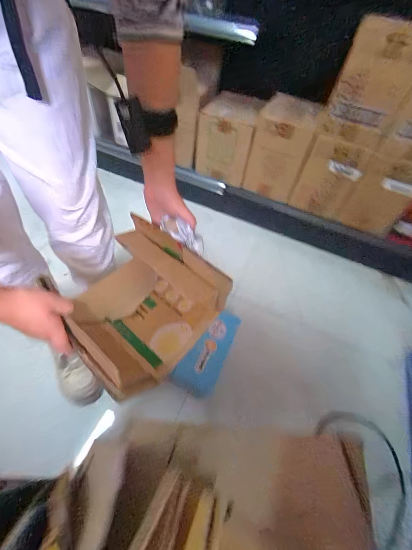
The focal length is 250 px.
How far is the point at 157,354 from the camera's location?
446mm

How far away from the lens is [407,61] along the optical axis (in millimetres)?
685

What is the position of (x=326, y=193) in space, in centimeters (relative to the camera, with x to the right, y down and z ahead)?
(46.3, -31.2, 98.6)

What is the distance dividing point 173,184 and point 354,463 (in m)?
0.43

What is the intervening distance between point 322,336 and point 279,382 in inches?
9.52

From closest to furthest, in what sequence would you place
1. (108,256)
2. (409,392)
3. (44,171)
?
(44,171) → (108,256) → (409,392)

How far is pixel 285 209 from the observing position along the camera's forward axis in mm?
1095

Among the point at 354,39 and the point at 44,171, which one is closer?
the point at 44,171

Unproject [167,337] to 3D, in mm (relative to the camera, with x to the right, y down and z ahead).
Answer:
(-71, 115, 464)

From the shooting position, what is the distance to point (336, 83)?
0.79 meters

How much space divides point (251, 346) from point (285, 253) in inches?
16.86

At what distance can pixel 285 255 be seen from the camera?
111.7 cm

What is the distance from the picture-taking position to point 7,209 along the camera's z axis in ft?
1.48

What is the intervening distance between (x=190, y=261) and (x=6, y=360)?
787 millimetres

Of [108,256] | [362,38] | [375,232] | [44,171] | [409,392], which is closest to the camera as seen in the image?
[44,171]

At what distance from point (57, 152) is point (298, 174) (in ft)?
2.84

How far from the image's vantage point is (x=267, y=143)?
969 millimetres

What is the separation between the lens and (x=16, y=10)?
0.29 meters

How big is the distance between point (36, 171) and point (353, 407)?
1013 millimetres

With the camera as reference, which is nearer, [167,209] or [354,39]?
[167,209]

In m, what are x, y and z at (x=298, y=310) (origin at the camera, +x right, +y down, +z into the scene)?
(0.378, 0.144, 1.042)

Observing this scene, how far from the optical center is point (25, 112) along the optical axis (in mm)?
362

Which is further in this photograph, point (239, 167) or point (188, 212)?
point (239, 167)
